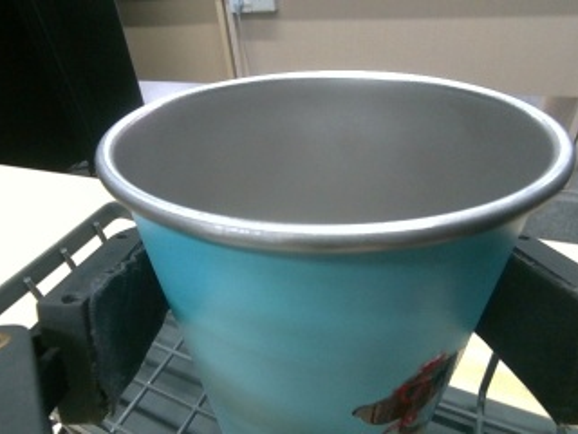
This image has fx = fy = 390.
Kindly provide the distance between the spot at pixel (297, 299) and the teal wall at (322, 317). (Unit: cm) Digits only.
0.5

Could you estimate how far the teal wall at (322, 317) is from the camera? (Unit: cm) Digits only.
5.5

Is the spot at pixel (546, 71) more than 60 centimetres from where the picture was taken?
yes

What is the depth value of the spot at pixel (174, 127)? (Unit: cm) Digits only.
9.7

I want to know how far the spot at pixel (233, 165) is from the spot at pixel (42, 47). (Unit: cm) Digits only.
140.5

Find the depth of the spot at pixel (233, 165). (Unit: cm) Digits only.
12.1

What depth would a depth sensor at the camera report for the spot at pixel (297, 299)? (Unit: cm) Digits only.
5.3

